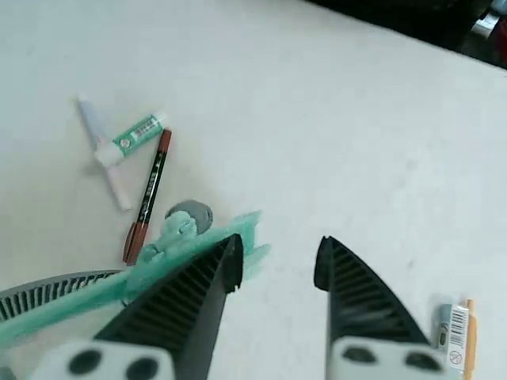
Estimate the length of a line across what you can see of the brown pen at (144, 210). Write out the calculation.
Physical size ≈ 13.5 cm
Opposite edges: (127, 264), (171, 131)
Size in the image = √((171 − 127)² + (264 − 131)²) = 140 px
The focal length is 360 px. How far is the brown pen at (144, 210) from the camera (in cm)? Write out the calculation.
Distance = focal length × physical size / size in the image = 360 × 13.5 / 140 = 34.7 cm
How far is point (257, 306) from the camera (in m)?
0.326
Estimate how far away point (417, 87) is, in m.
0.385
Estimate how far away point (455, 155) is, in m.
0.368
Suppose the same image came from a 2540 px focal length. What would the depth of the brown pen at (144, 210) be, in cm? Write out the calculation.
Distance = focal length × physical size / size in the image = 2540 × 13.5 / 140 = 244.9 cm
